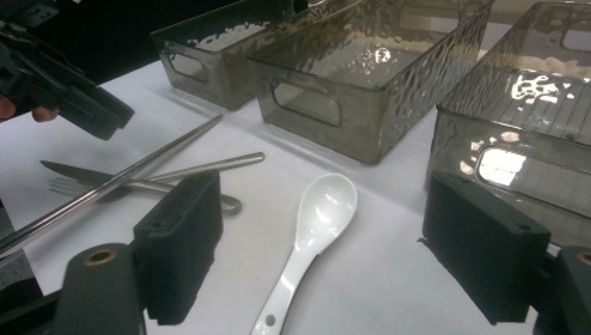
Input: Would you say the spot at column 559, row 26 or the spot at column 38, row 224 is farther from the camera?
A: the spot at column 559, row 26
B: the spot at column 38, row 224
Output: A
Input: Tell me how far into the scene the spot at column 169, row 285 sits, measured from the camera.
A: 3 cm
B: 26 cm
C: 7 cm
D: 13 cm
Output: C
Input: Between the spot at column 469, row 121 and the spot at column 38, row 224, how far is it?
A: 34 cm
B: 20 cm
Output: A
Input: what depth is the spot at column 342, row 247 at
A: 22 cm
B: 40 cm
Output: A
Input: Say the depth of the spot at column 469, row 121.
A: 19 cm
B: 13 cm
Output: A
Input: Range to the spot at column 190, row 47?
A: 107 cm
B: 62 cm
C: 36 cm
D: 185 cm
Output: C
Input: what is distance of the spot at column 210, row 104 to the camera
A: 57 cm
B: 28 cm
C: 40 cm
D: 20 cm
Output: C
Input: Using depth, how far is the spot at column 169, row 285 from the spot at column 559, row 26?
A: 44 cm
B: 27 cm
Output: A
